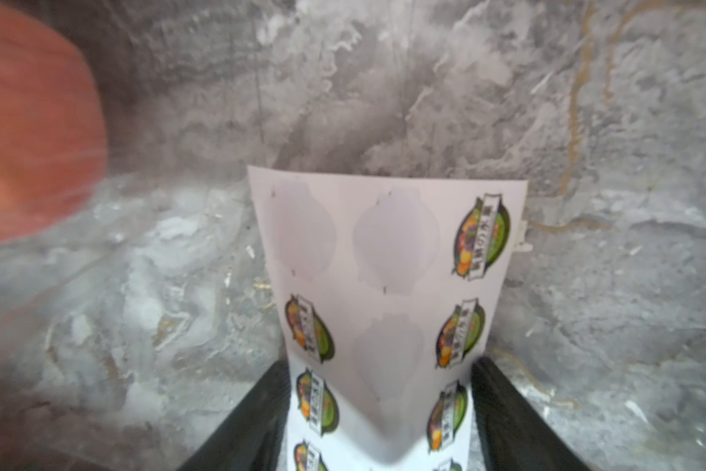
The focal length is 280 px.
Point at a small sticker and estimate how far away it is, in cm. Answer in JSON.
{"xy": [481, 237], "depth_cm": 7.7}
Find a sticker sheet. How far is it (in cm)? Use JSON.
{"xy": [426, 286], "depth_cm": 7.6}
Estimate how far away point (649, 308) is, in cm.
8.7
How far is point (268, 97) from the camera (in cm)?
7.1
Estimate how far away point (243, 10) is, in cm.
6.5
